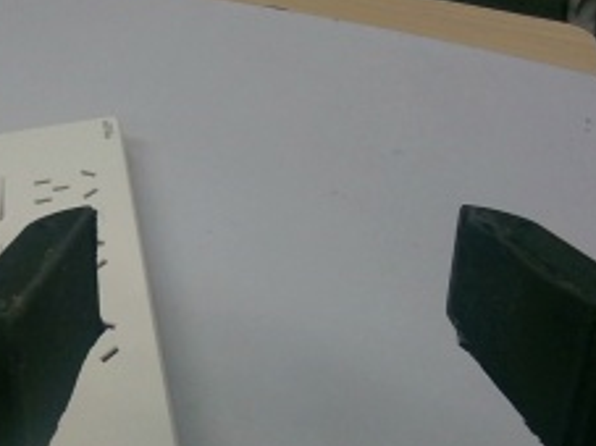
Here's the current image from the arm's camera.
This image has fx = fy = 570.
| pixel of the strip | (135, 394) |
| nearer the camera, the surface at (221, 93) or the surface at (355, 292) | surface at (355, 292) |
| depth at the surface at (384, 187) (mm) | 329 |
